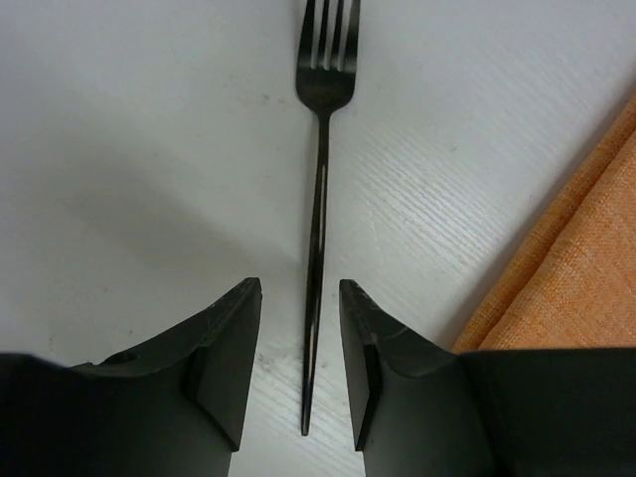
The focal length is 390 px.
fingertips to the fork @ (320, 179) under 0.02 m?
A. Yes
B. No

B

